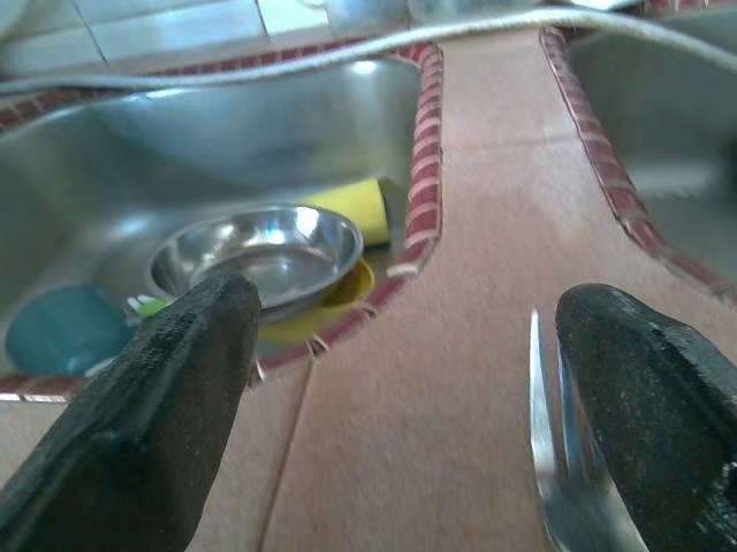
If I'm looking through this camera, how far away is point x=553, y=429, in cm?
Point x=553, y=429 sits about 10.7 centimetres away.
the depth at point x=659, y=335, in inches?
The depth is 2.9 inches.
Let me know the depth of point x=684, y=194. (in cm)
About 39.8 centimetres.
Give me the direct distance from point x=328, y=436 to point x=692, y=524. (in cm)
I'd say 8.2 centimetres.
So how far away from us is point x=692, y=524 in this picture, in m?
Maybe 0.063 metres.
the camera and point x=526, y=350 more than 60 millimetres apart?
Yes
